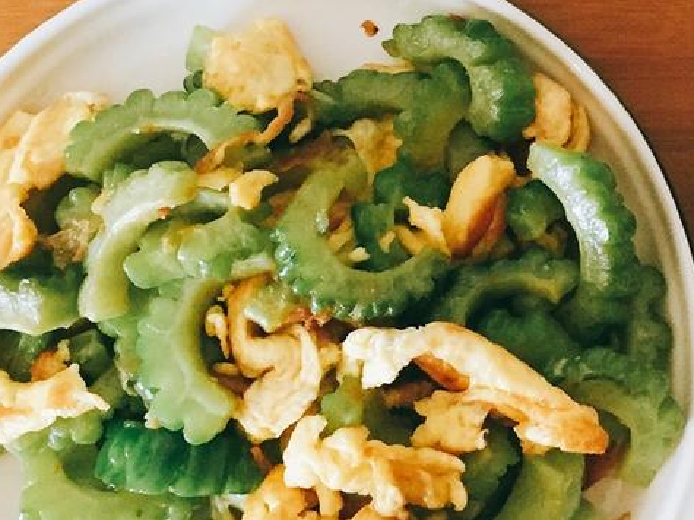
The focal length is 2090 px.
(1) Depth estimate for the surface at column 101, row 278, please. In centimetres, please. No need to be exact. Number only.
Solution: 44
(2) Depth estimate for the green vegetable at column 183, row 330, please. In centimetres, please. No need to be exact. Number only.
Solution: 43
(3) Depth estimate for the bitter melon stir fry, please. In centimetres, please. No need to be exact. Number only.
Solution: 43
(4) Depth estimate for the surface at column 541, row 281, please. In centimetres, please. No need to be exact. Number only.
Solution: 44
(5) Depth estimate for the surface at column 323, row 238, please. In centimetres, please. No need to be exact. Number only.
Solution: 44
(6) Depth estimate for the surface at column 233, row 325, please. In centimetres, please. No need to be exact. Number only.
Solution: 44
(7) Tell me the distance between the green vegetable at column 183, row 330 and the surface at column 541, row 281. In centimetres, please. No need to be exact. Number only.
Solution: 7
